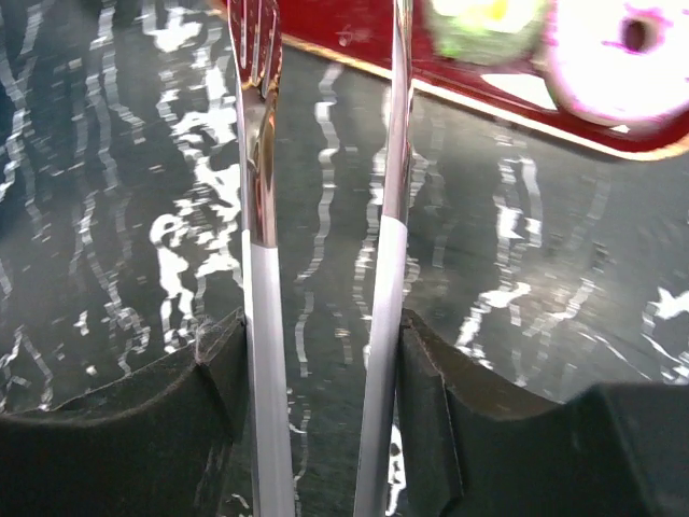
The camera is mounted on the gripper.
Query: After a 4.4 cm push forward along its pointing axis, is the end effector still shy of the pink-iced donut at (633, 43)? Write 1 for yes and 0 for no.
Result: 1
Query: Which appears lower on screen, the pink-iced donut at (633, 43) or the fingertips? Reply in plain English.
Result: In the 2D image, the fingertips appear lower than the pink-iced donut at (633, 43).
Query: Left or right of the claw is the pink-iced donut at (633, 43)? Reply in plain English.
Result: Looks like right.
